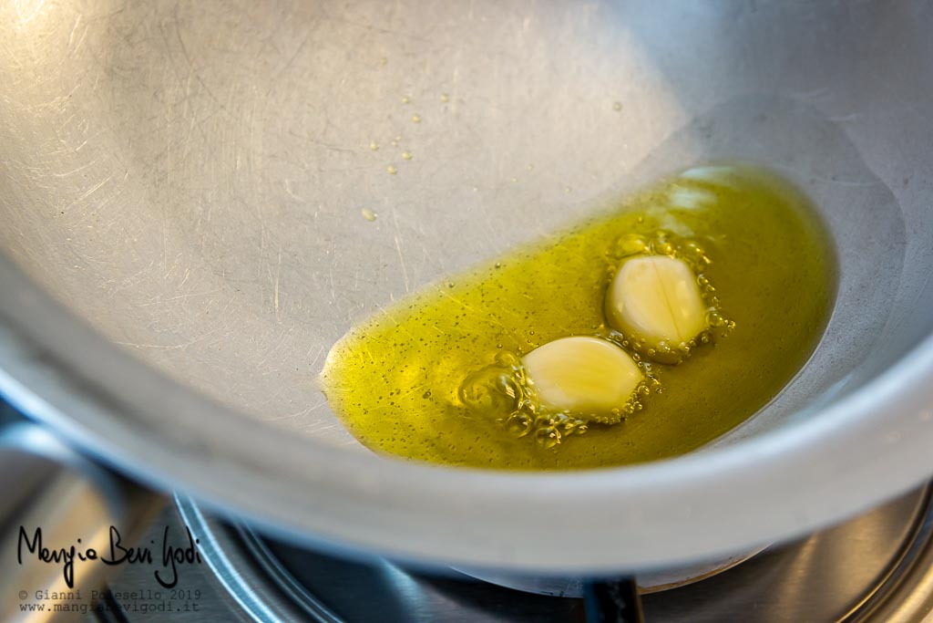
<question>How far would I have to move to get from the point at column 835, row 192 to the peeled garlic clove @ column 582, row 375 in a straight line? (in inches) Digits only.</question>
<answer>2.9</answer>
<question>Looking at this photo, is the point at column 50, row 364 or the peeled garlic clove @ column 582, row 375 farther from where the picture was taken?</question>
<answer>peeled garlic clove @ column 582, row 375</answer>
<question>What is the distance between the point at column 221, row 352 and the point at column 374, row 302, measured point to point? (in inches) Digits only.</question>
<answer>1.7</answer>
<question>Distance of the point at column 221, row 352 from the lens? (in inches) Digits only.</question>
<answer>10.0</answer>
